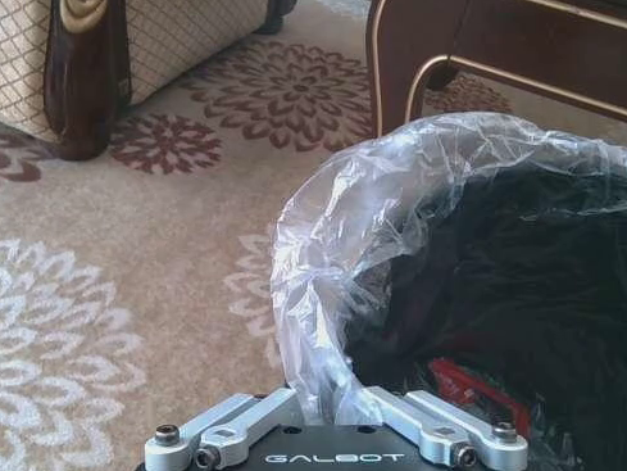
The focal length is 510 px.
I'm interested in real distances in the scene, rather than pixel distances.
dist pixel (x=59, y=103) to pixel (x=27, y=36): 0.10 m
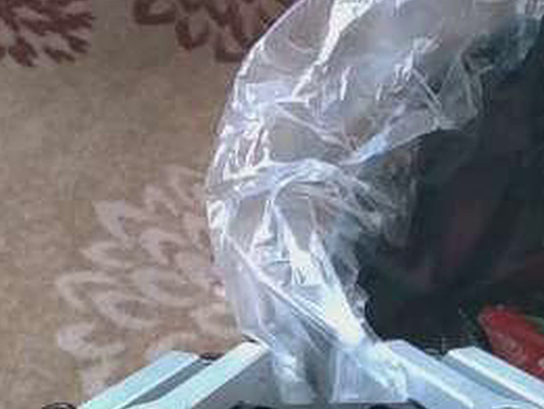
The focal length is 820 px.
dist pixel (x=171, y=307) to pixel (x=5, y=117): 0.25 m
